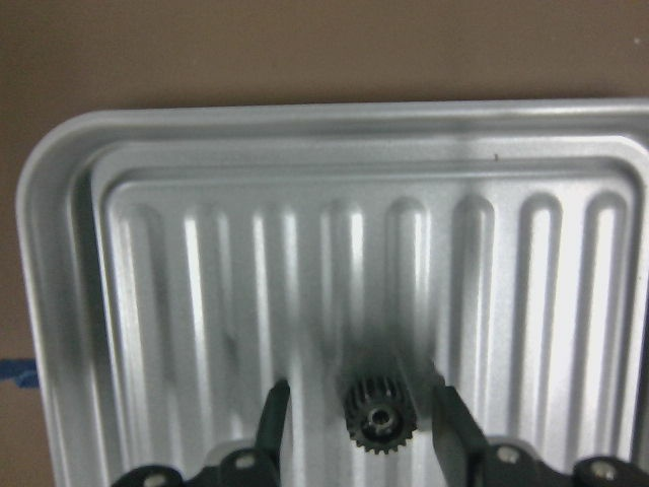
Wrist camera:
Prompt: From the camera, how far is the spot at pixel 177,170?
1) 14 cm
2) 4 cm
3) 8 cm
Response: 1

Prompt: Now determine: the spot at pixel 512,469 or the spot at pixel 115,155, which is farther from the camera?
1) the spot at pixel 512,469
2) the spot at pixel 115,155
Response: 2

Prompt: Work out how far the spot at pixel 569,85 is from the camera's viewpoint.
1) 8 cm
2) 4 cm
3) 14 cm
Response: 3

